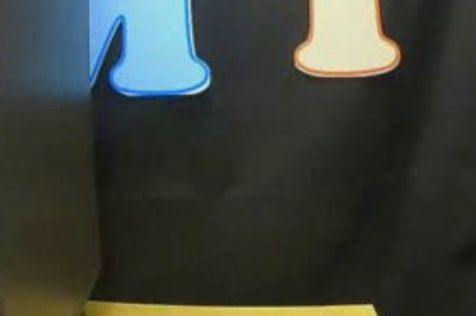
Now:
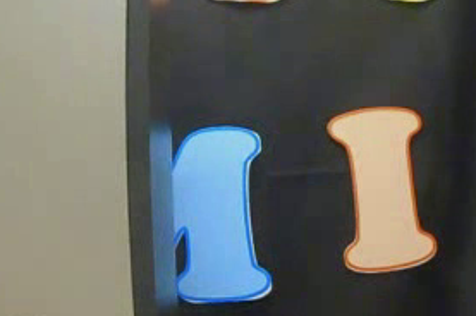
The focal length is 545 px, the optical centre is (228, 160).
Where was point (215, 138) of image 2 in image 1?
out of view
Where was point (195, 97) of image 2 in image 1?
out of view
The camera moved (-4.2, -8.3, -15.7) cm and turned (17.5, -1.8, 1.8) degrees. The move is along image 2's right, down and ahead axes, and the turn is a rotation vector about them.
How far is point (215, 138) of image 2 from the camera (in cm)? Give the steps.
In image 1: out of view, so can't triangulate
Depth by eye ≈ 89.0 cm
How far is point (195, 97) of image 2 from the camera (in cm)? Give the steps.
In image 1: out of view, so can't triangulate
Depth by eye ≈ 90.7 cm
